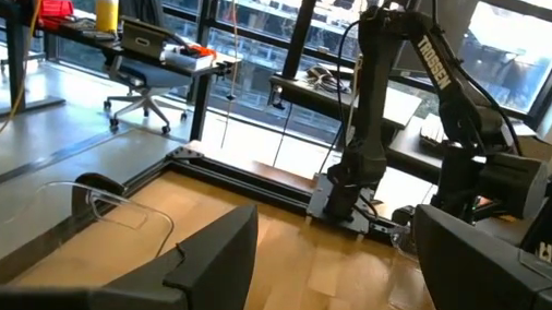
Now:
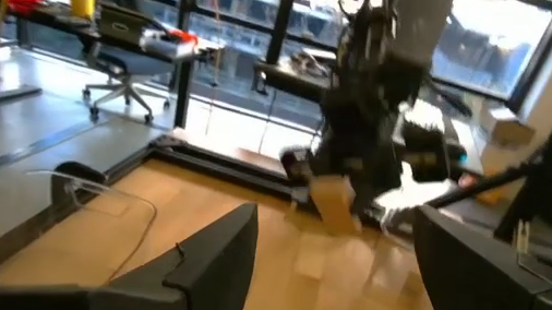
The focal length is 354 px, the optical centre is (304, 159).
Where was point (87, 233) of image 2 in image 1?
[105, 243]
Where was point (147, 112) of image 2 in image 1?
[165, 124]
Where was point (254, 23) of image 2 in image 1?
[271, 37]
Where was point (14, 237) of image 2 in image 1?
[36, 246]
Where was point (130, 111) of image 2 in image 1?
[148, 123]
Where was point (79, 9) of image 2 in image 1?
[103, 24]
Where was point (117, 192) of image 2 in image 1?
[135, 204]
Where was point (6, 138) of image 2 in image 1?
[29, 147]
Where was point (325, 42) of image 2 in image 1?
[341, 56]
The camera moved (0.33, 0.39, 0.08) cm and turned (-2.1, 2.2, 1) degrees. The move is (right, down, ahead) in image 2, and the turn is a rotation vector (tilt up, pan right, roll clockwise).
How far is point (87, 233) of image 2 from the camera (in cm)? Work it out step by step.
In image 1: (105, 243)
Lens distortion: small
Corrected for the turn = (105, 243) rotated by (2.1, -2.2, -1) degrees = (90, 235)
Disparity in x = 90 - 87 = 3 px, too small to triangulate
Estimated depth ~ 50.3 cm
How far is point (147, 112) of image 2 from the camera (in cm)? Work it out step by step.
In image 1: (165, 124)
Lens distortion: small
Corrected for the turn = (165, 124) rotated by (2.1, -2.2, -1) degrees = (148, 113)
Disparity in x = 148 - 147 = 1 px, too small to triangulate
Estimated depth ~ 316.6 cm
